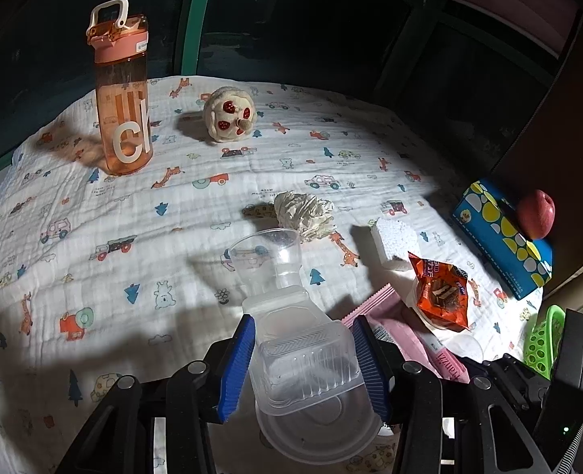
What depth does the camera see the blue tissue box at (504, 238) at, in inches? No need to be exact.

12 in or so.

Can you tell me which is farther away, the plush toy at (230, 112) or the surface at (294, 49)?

Probably the surface at (294, 49).

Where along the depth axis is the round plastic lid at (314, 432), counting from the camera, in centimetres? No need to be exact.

The camera is 14 cm from the round plastic lid at (314, 432).

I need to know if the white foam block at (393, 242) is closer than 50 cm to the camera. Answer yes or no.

yes

